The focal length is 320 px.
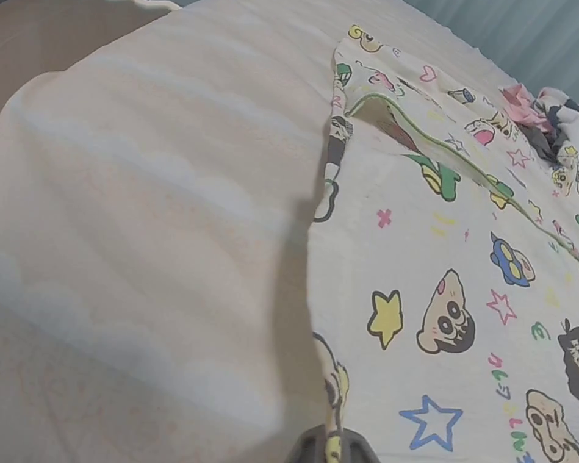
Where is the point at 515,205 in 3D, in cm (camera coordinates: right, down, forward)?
(18.1, -2.5, 21.8)

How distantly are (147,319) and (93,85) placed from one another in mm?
151

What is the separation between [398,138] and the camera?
0.224 metres

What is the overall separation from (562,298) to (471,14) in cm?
146.2

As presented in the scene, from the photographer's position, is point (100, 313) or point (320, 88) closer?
point (100, 313)

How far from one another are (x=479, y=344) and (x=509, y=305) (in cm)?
4.7

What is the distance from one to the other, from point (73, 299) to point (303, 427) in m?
0.086

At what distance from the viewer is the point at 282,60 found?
25.8 centimetres

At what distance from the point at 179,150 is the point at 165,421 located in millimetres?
118

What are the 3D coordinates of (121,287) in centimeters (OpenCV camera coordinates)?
(-5.8, 1.8, 10.2)

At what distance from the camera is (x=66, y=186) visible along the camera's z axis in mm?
119

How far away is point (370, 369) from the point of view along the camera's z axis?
9.9 cm

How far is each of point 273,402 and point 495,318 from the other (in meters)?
0.123

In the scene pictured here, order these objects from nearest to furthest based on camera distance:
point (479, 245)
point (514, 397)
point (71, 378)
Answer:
point (71, 378)
point (514, 397)
point (479, 245)

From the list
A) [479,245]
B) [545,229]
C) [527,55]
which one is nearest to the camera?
[479,245]

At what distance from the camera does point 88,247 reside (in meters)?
0.106

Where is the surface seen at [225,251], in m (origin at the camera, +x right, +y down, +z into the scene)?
(-0.025, 0.008, 0.124)

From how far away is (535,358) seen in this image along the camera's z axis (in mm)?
133

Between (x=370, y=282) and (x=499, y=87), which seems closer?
(x=370, y=282)

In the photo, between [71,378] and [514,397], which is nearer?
[71,378]

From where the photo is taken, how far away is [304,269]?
131 millimetres

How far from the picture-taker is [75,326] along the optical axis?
8.9 cm

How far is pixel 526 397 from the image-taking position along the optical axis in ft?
0.374
